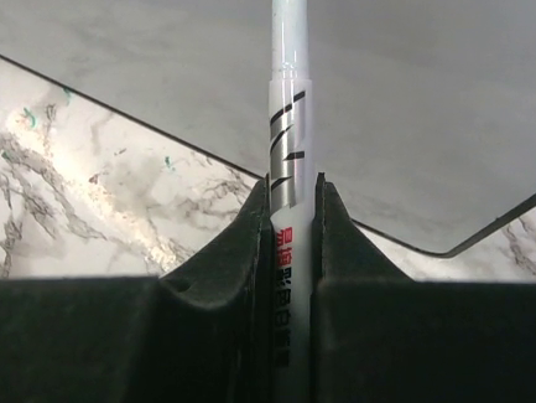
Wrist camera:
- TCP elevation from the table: 23.3 cm
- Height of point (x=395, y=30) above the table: 21.0 cm
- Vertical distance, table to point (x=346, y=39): 19.4 cm
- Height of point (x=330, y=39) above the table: 19.0 cm
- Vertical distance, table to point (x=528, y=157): 16.8 cm
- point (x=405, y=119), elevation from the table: 15.7 cm
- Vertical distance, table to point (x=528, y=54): 22.4 cm
